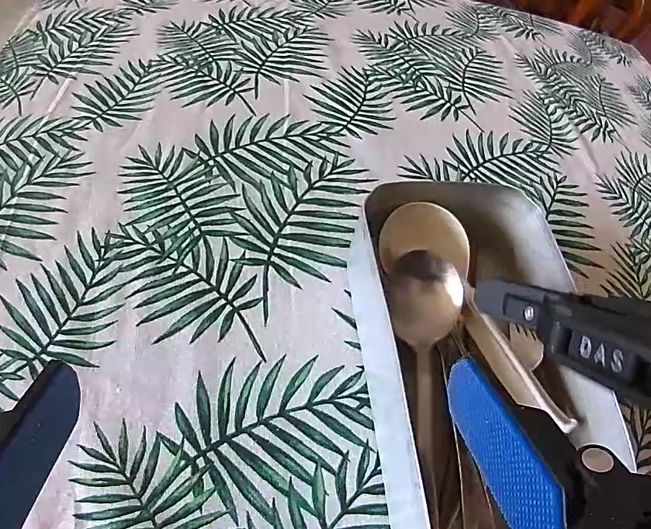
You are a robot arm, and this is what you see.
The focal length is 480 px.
Operator: Camera-to-point at (195, 324) range? (in millimetres)
Robot: The point at (195, 324) sits 262mm from the camera.
Operator: camera to the point at (524, 418) distance pls
(in millimetres)
Robot: The estimated depth of the point at (524, 418) from the camera is 95mm.
Operator: Could you check which is nearer to the camera, the point at (599, 26) or the point at (216, 130)?
Robot: Looking at the point at (599, 26) and the point at (216, 130), the camera sits closer to the point at (216, 130).
Operator: nearer the camera? the point at (187, 188) or the point at (595, 168)
Robot: From the camera's viewpoint, the closer of the point at (187, 188) and the point at (595, 168) is the point at (187, 188).
Operator: Would the point at (122, 67) be more than 1000mm from the camera in this shot?
Robot: no
Operator: What distance is there between the point at (122, 67) and the point at (216, 130)? (in millimetres)
Robot: A straight line from the point at (122, 67) to the point at (216, 130) would be 135mm long.
